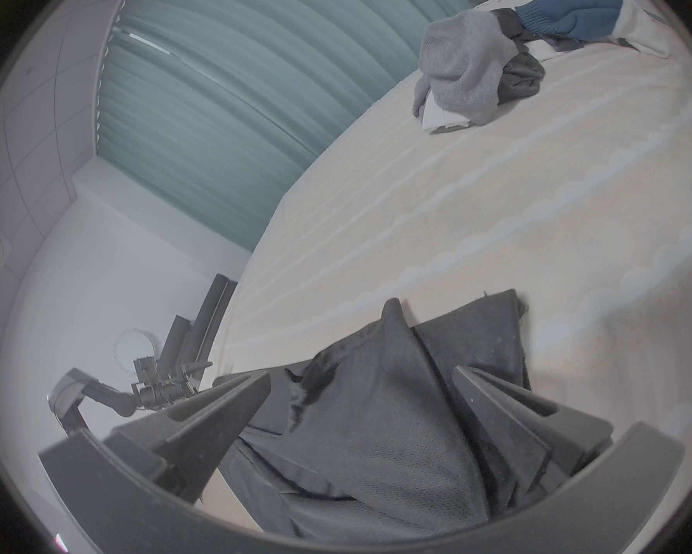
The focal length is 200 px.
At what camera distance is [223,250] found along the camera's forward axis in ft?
7.27

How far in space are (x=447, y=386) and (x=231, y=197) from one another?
219.8 centimetres

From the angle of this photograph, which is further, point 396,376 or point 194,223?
point 194,223

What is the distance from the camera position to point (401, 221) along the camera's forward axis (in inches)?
8.35

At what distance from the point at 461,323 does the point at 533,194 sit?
11.3 centimetres

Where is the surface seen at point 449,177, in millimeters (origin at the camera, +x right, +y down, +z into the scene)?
(109, -106, 184)

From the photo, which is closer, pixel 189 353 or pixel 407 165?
pixel 407 165

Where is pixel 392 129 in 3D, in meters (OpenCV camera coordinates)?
(0.105, -0.339, 0.391)

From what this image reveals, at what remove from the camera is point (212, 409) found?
53 millimetres

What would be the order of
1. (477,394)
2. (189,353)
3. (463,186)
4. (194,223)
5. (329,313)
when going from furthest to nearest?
(194,223) > (189,353) > (329,313) > (463,186) > (477,394)

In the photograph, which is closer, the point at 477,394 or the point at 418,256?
the point at 477,394

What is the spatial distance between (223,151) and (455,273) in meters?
1.95

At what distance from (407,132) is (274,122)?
1355mm

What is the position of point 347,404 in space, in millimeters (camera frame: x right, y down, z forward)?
(0, 100, 144)

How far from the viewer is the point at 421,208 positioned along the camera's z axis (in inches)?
7.71

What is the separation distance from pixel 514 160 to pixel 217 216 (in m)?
2.46

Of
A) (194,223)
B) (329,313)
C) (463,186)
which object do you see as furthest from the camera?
(194,223)

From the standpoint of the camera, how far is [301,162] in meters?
1.42

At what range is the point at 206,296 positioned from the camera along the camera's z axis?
1994mm

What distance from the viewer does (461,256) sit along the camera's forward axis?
13.8cm

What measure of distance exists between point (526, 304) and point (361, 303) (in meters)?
0.14

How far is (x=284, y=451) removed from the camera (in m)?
0.16

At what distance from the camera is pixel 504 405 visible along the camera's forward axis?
49 millimetres
